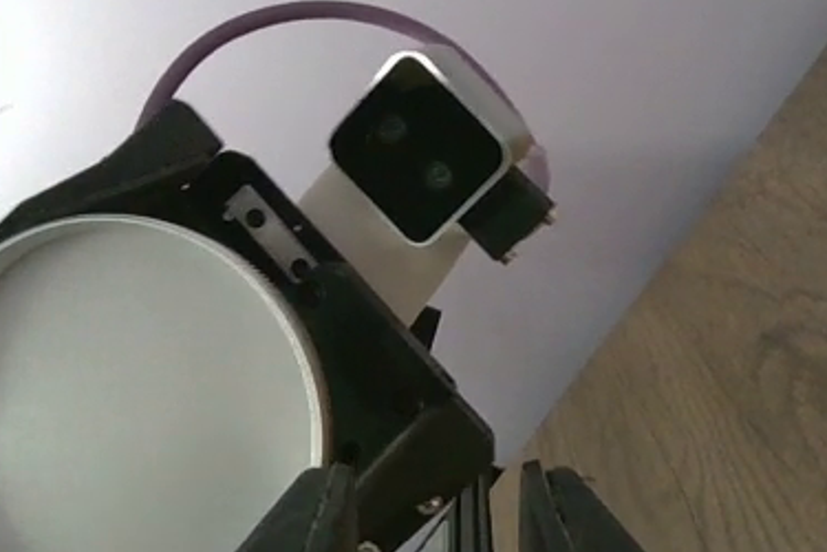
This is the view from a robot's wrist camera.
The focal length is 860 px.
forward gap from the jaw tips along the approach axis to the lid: 6.4 cm
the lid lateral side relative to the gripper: left
